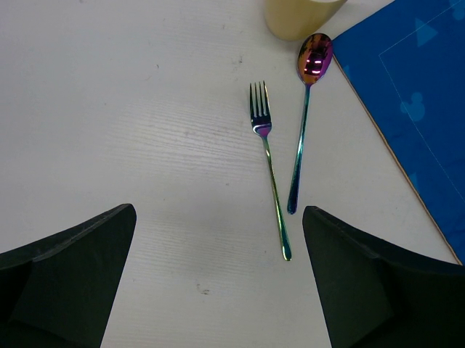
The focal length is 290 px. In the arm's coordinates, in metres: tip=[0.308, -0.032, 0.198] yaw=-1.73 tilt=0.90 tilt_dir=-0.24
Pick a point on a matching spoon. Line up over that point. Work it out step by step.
Matching spoon: at (315, 54)
Spot straight below the gripper: (209, 195)
Error right in the image ≈ 0.116 m
Error up in the image ≈ 0.158 m
Image right, in the arm's axes = (cos(yaw), sin(yaw)) = (cos(-1.73), sin(-1.73)) = (-0.159, -0.987)
Image up, in the arm's axes = (-sin(yaw), cos(yaw)) = (0.987, -0.159)
Move = error right × image right + error up × image up = 0.116 × (-0.159, -0.987) + 0.158 × (0.987, -0.159) = (0.138, -0.140) m
Goal = tip + move = (0.308, -0.032) + (0.138, -0.140) = (0.446, -0.172) m
Length of the move = √(0.138² + (-0.140)²) = 0.197 m
Lined up to begin with (within 0.02 m)? 0.197 ≥ 0.02, so no
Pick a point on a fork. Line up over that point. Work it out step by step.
Fork: at (260, 116)
Spot straight below the gripper: (209, 195)
Error right in the image ≈ 0.059 m
Error up in the image ≈ 0.093 m
Image right, in the arm's axes = (cos(yaw), sin(yaw)) = (cos(-1.73), sin(-1.73)) = (-0.159, -0.987)
Image up, in the arm's axes = (-sin(yaw), cos(yaw)) = (0.987, -0.159)
Move = error right × image right + error up × image up = 0.059 × (-0.159, -0.987) + 0.093 × (0.987, -0.159) = (0.082, -0.073) m
Goal = tip + move = (0.308, -0.032) + (0.082, -0.073) = (0.390, -0.105) m
Length of the move = √(0.082² + (-0.073)²) = 0.110 m
Lined up to begin with (within 0.02 m)? 0.110 ≥ 0.02, so no
